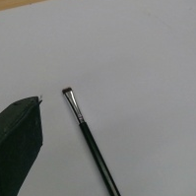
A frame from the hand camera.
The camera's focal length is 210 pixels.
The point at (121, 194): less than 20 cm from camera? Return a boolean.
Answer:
True
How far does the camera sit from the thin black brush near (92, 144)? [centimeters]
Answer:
18.9
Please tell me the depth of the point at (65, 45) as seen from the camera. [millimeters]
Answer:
270
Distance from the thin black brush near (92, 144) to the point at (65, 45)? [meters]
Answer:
0.138
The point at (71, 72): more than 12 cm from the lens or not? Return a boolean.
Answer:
True
